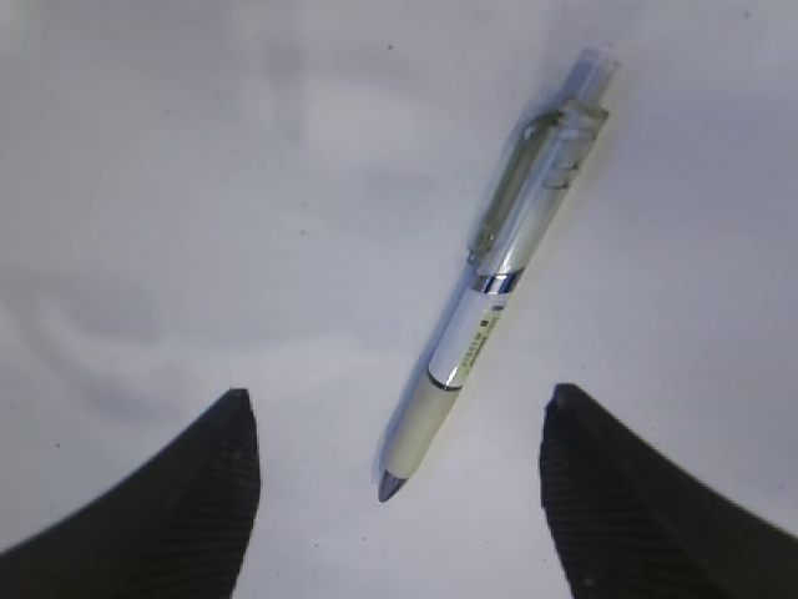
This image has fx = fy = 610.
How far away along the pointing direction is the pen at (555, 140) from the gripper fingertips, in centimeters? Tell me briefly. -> 4.1 cm or so.
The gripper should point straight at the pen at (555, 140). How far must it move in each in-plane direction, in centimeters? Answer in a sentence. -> That's 3.8 cm right and 4.3 cm up.
